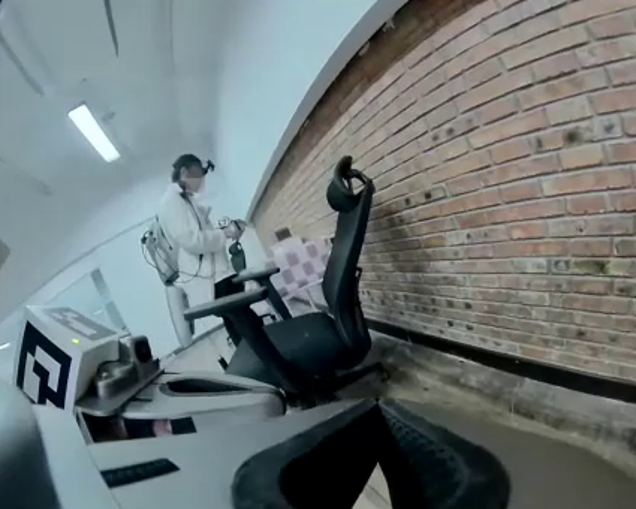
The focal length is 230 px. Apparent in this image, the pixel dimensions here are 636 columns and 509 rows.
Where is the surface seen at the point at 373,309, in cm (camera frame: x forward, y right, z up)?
(146.9, 36.7, -37.0)

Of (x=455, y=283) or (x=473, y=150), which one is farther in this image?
(x=455, y=283)

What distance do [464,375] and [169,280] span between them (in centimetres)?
178.6

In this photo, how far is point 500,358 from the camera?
25.84 inches

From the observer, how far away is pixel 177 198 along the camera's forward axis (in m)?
1.43

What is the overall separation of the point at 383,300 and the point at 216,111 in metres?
3.04

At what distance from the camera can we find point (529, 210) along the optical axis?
1.498ft

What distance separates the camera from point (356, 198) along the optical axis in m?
0.76

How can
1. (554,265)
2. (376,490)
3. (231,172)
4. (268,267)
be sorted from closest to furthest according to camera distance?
1. (554,265)
2. (376,490)
3. (268,267)
4. (231,172)

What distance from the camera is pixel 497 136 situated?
0.48 metres

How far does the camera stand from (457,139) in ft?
1.95

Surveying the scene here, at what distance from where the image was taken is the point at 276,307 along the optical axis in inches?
46.85

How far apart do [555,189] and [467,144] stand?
29.4 cm

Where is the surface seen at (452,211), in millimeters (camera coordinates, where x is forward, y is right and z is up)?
(696, 459, 164)

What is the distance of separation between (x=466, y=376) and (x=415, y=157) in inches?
37.06

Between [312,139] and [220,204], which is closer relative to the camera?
[312,139]

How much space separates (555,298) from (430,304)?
0.57m

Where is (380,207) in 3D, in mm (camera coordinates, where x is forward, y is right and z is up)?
(1031, 286, 227)

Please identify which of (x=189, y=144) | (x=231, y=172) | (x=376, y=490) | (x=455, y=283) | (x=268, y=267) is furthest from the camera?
(x=189, y=144)

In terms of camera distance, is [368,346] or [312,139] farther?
[312,139]

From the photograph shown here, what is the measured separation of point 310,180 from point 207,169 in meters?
0.78

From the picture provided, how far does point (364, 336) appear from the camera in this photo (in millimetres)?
809

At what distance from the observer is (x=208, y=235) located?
148.2 centimetres
